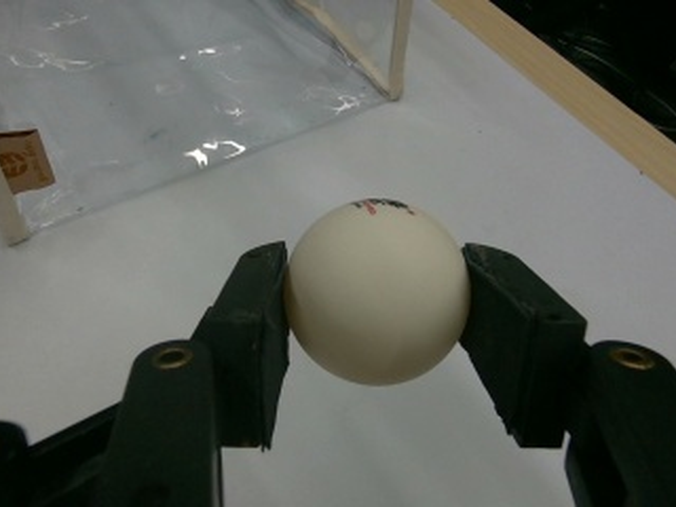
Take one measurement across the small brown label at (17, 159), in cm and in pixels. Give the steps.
Physical size ≈ 1.8 cm
Edge pixels: (0, 166), (43, 151)
Size in the image = √((43 − 0)² + (166 − 151)²) = 46 px
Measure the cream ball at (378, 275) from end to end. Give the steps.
Physical size ≈ 3.4 cm
Edge pixels: (378, 199), (378, 385)
Size in the image = 385 − 199 = 186 px
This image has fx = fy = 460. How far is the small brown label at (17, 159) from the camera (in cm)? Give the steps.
Depth = focal length × physical size / size in the image = 460 × 1.8 / 46 = 18.0 cm
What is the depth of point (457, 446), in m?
0.197
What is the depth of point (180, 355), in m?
0.067
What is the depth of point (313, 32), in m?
0.348
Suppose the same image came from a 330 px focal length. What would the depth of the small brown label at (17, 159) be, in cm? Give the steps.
Depth = focal length × physical size / size in the image = 330 × 1.8 / 46 = 12.9 cm
